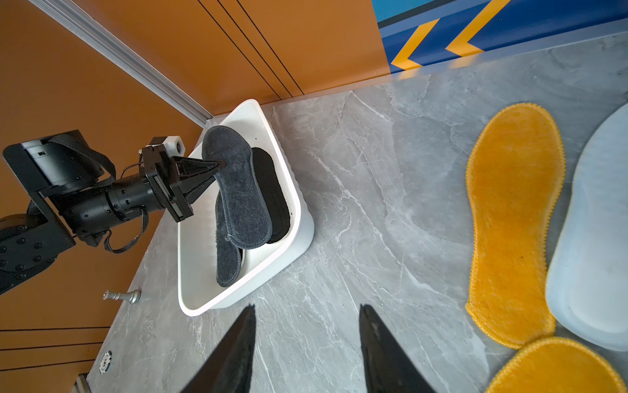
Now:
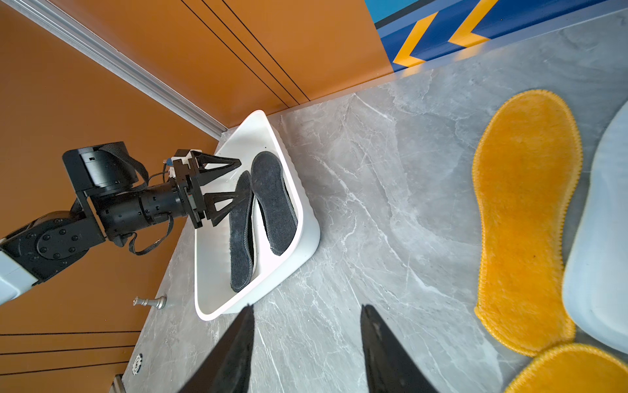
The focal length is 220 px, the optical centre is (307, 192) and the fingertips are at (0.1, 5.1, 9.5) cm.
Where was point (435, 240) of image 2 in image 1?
[429, 239]
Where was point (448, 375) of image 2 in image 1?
[438, 367]
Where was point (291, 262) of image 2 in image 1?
[285, 257]
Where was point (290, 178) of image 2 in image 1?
[284, 172]
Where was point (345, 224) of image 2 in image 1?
[340, 221]
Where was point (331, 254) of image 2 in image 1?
[325, 250]
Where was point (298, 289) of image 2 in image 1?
[289, 284]
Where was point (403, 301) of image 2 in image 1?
[397, 297]
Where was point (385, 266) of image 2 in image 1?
[379, 263]
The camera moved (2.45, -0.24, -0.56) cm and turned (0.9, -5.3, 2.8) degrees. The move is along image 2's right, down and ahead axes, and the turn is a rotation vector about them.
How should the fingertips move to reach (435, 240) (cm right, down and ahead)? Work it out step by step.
In image 1: (429, 239)
Lens distortion: small
Without the rotation = (429, 239) rotated by (-0.9, 5.3, -2.8) degrees = (460, 239)
Disparity in x = 460 − 435 = 25 px
Pixels from centre = 460 − 307 = 153 px
Depth = (focal length × move right − pixels from centre × move ahead) / disparity = (220 × 2.45 − 153 × (-0.56)) / 25 = (539 − (-85.68)) / 25 = 624.68 / 25 = 25.0 cm
Right of the camera ≈ 14.6 cm
Down from the camera ≈ 5.1 cm
Offset = (right, down, depth) − fingertips = (14.6, 5.1, 25.0) − (0.1, 5.1, 9.5) = (14.5, 0.0, 15.5) cm
Is that point where the fingertips would close? no
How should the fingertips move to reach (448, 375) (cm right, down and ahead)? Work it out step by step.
In image 1: (438, 367)
Lens distortion: small
Without the rotation = (438, 367) rotated by (-0.9, 5.3, -2.8) degrees = (479, 377)
Disparity in x = 479 − 448 = 31 px
Pixels from centre = 479 − 307 = 172 px
Depth = (focal length × move right − pixels from centre × move ahead) / disparity = (220 × 2.45 − 172 × (-0.56)) / 31 = (539 − (-96.32)) / 31 = 635.32 / 31 = 20.5 cm
Right of the camera ≈ 13.2 cm
Down from the camera ≈ 15.9 cm
Offset = (right, down, depth) − fingertips = (13.2, 15.9, 20.5) − (0.1, 5.1, 9.5) = (13.1, 10.8, 11.0) cm
Is that point where the fingertips would close? no
